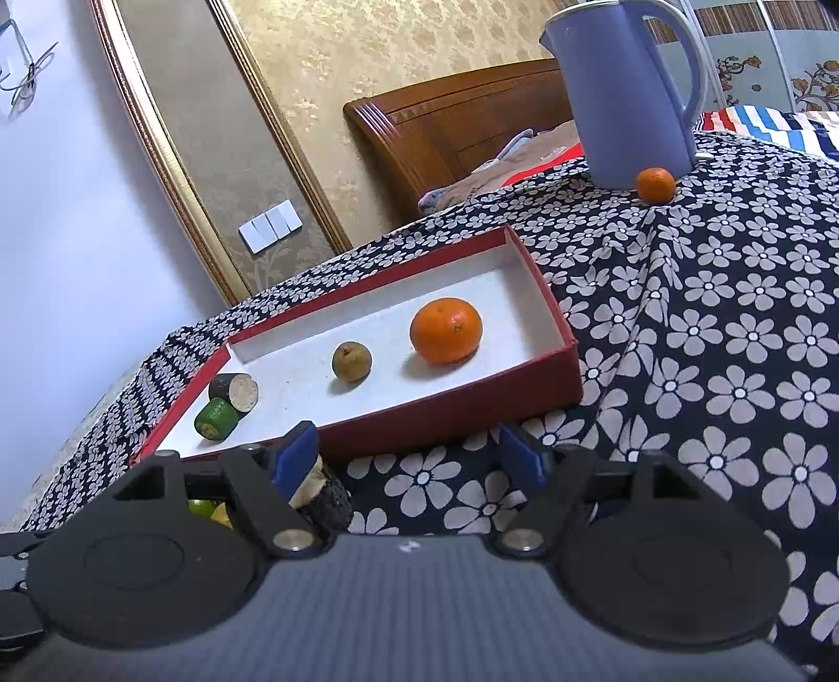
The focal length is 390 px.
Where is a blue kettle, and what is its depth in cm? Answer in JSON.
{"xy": [630, 95], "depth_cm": 32.8}
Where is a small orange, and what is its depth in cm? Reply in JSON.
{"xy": [656, 185], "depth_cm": 30.5}
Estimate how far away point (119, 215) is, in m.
0.86
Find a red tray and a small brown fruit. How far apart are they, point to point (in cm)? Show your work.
Red tray: at (451, 415), depth ≈ 17.7 cm
Small brown fruit: at (352, 362), depth ≈ 26.2 cm
Difference across the image ≈ 6.0 cm
Depth difference = 26.2 − 17.7 = 8.5 cm
Total distance = √(difference across the image² + depth difference²) = √(6.0² + 8.5²) = 10.4 cm
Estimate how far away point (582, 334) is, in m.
0.21
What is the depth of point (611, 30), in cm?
29.4
